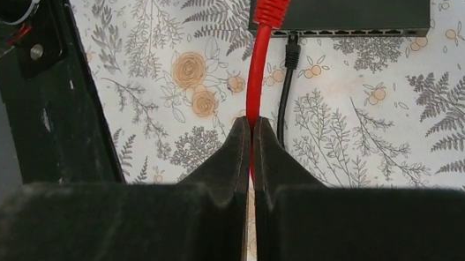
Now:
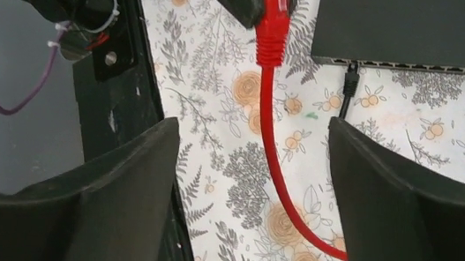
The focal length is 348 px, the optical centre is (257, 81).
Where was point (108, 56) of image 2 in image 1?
[33, 50]
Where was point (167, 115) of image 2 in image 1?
[105, 109]
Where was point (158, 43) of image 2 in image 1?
[88, 31]
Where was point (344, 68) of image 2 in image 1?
[284, 40]
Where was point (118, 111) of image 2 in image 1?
[52, 108]
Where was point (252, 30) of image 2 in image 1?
[188, 8]
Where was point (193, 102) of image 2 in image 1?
[132, 91]
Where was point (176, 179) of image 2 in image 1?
[122, 173]
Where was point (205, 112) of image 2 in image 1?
[145, 100]
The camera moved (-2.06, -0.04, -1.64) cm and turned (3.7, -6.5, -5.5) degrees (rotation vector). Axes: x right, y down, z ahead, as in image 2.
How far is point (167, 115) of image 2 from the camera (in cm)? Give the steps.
In image 1: (105, 109)
Lens distortion: small
Corrected for the turn = (105, 109) rotated by (-3.7, 6.5, 5.5) degrees = (146, 118)
Parallax in x = 146 − 167 = -21 px
Pixels from centre = 146 − 257 = -111 px
Depth = (focal length × move right − pixels from centre × move ahead) ÷ parallax = (348 × (-2.06) − (-111) × (-1.64)) ÷ (-21) = (-716.88 − 182.04) ÷ (-21) = -898.92 ÷ (-21) = 42.8 cm
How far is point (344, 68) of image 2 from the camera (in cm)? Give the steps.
In image 1: (284, 40)
Lens distortion: small
Corrected for the turn = (284, 40) rotated by (-3.7, 6.5, 5.5) degrees = (327, 67)
Parallax in x = 327 − 344 = -17 px
Pixels from centre = 327 − 257 = 70 px
Depth = (focal length × move right − pixels from centre × move ahead) ÷ parallax = (348 × (-2.06) − 70 × (-1.64)) ÷ (-17) = (-716.88 − (-114.8)) ÷ (-17) = -602.08 ÷ (-17) = 35.4 cm
